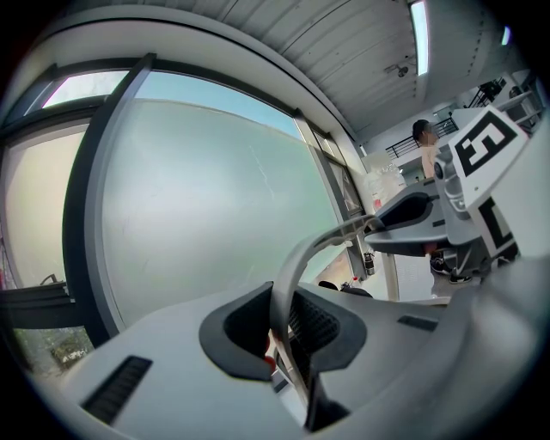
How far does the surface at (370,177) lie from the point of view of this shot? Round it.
Looking through the camera, the surface at (370,177) is about 0.74 meters away.
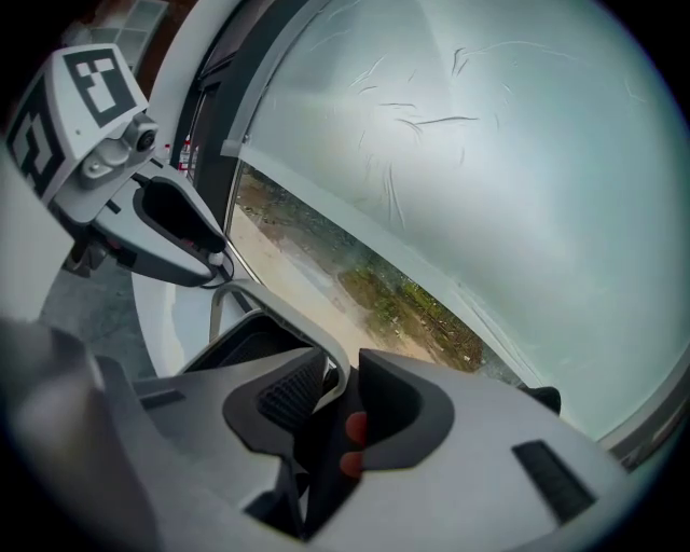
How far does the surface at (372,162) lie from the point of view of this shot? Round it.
Looking through the camera, the surface at (372,162) is about 0.23 meters away.
